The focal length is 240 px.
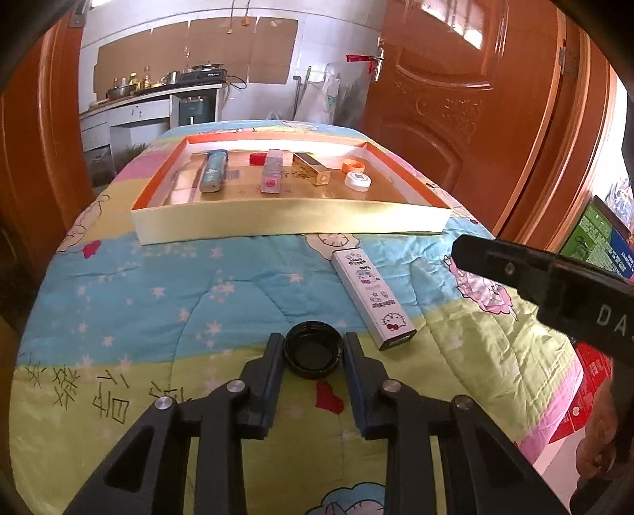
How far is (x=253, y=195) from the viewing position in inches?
9.08

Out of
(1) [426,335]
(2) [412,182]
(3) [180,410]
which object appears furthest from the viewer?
(2) [412,182]

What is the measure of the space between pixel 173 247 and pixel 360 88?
1.72m

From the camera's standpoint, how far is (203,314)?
0.13 m

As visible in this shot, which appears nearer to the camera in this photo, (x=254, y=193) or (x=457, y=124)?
(x=254, y=193)

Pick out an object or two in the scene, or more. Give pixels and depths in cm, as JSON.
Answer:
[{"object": "tray", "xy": [293, 228], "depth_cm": 19.3}, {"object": "round black plastic cap", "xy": [314, 350], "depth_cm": 12.4}]

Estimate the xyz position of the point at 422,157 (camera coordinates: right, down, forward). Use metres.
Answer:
(0.366, -0.405, 0.693)

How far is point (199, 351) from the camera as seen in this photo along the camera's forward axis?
115 millimetres

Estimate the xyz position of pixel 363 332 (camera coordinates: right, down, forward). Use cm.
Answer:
(2.9, 3.4, 14.1)

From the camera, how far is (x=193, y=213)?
0.16m

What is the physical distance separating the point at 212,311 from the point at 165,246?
0.255ft

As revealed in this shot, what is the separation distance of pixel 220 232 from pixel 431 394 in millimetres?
183

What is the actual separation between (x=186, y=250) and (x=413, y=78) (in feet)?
3.12

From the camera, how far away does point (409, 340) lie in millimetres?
141

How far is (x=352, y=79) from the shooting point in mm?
1344

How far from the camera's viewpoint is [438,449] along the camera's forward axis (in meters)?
0.09

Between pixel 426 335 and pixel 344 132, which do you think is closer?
pixel 426 335

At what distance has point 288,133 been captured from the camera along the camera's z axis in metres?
0.33
